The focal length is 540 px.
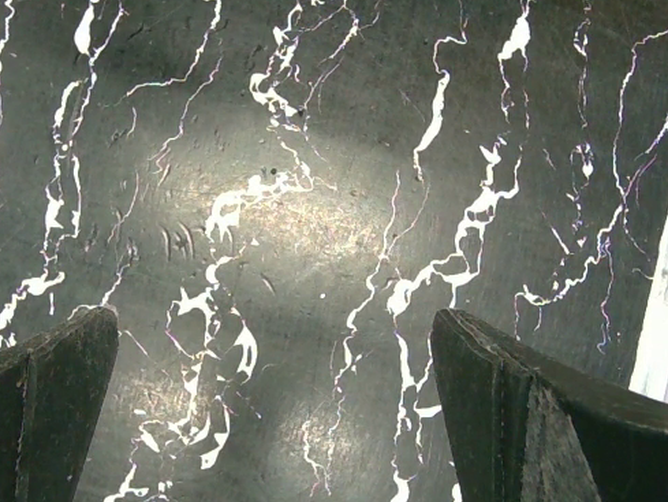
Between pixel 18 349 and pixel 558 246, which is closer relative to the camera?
pixel 18 349

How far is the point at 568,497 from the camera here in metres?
0.079

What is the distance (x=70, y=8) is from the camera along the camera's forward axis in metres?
0.285

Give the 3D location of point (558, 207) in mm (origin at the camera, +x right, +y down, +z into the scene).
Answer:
(127, -25, 312)

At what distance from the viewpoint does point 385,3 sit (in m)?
0.306

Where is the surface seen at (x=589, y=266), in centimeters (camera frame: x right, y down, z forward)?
(14.5, 0.9, 31.3)

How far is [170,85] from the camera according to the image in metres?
0.290

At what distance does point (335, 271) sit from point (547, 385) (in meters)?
0.208

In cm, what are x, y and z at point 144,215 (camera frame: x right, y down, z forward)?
(-10.3, -1.9, 28.5)

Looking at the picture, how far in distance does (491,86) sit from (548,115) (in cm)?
3.7

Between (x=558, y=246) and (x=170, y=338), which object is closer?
(x=170, y=338)

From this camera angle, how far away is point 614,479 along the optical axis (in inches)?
2.70

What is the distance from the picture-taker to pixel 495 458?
10.6 centimetres

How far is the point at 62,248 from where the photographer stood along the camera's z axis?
0.279m

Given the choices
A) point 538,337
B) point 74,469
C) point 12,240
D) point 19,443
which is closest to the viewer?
point 19,443

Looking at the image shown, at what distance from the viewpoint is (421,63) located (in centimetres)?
30.7

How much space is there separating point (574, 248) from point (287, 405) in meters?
0.184

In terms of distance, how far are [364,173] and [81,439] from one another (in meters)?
0.214

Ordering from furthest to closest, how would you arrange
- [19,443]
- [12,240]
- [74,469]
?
[12,240], [74,469], [19,443]

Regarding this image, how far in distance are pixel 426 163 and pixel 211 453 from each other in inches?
7.78

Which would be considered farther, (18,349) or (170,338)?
(170,338)

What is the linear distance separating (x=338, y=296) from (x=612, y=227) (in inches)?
6.42

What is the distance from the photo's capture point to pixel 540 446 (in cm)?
8.8
